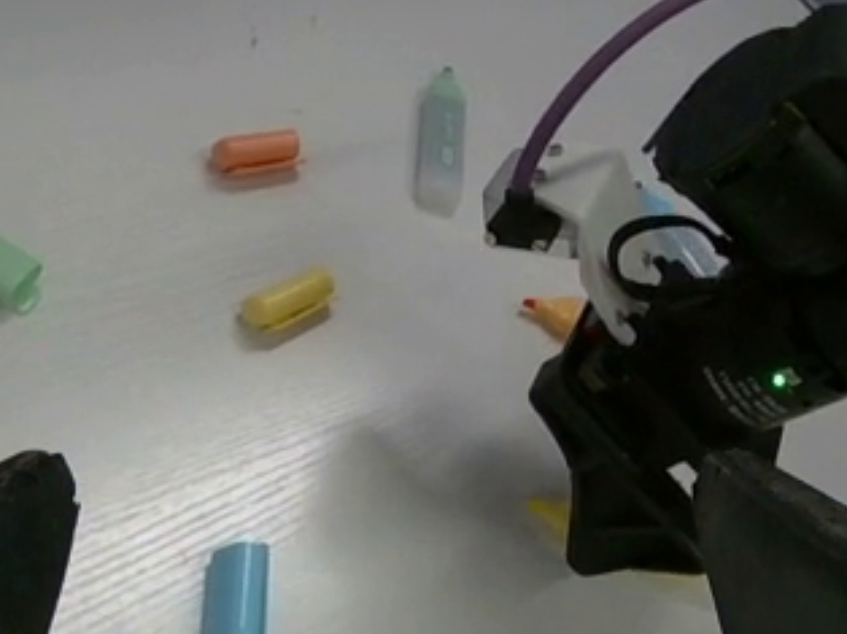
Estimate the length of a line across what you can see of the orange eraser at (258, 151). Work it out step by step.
True size ≈ 4.3 cm
Edge pixels: (210, 158), (299, 147)
Apparent size = √((299 - 210)² + (158 - 147)²) = 90 px
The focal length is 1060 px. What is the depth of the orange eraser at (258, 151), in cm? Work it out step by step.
Distance from the camera = focal length × true size / apparent size = 1060 × 4.3 / 90 = 50.6 cm
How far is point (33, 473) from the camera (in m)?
0.14
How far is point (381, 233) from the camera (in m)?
0.53
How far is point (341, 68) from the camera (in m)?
0.59
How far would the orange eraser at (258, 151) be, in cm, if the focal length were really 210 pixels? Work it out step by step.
Distance from the camera = focal length × true size / apparent size = 210 × 4.3 / 90 = 10.0 cm
